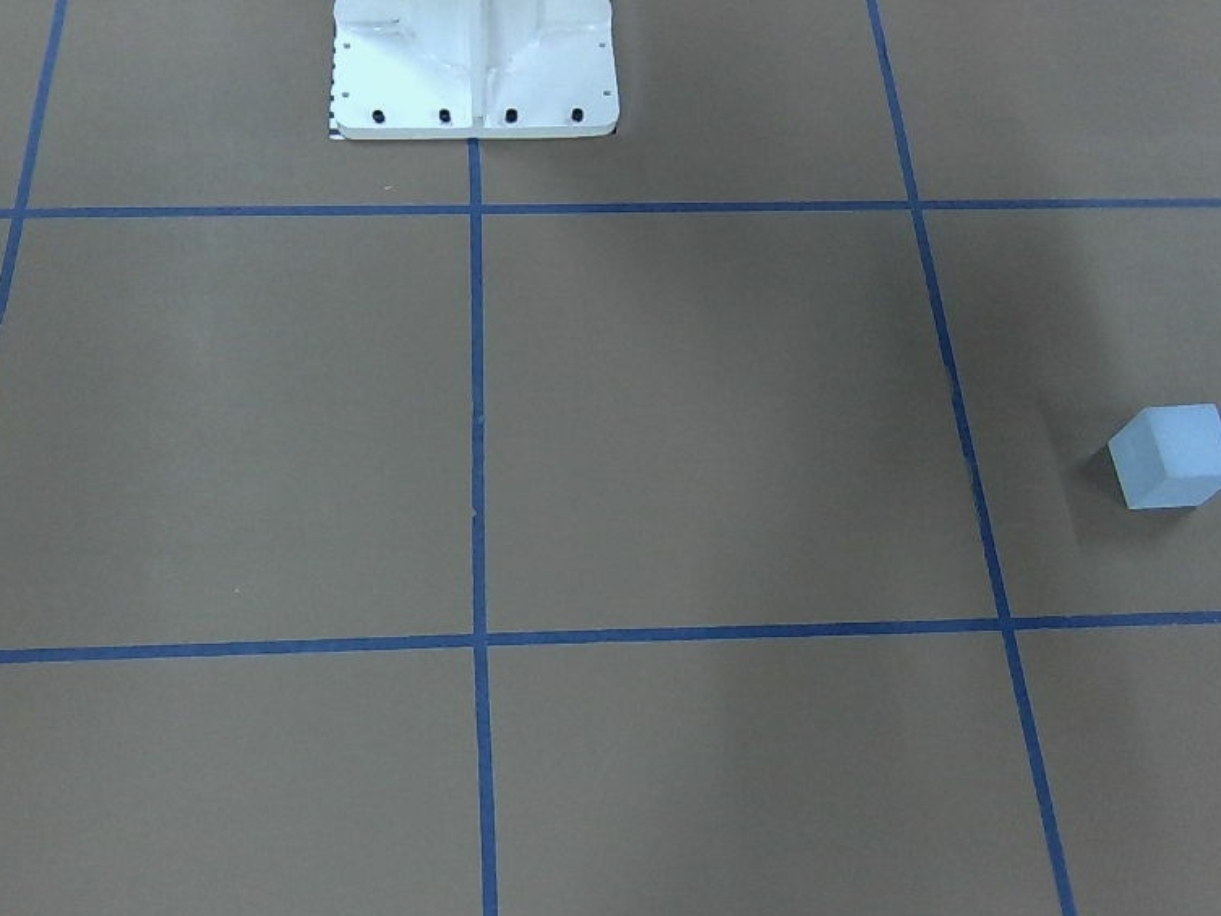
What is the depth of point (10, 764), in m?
0.782
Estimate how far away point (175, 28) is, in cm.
106.6
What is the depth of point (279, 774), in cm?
78.5
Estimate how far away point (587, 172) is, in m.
1.018
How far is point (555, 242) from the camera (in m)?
0.988
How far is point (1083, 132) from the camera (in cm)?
107.0
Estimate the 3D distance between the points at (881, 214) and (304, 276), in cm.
51.9
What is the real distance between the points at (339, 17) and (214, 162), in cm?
19.0
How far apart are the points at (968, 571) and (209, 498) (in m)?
0.596
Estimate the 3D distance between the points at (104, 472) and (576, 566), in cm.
37.7
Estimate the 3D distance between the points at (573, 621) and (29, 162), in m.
0.639
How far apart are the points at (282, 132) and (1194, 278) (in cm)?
83.4
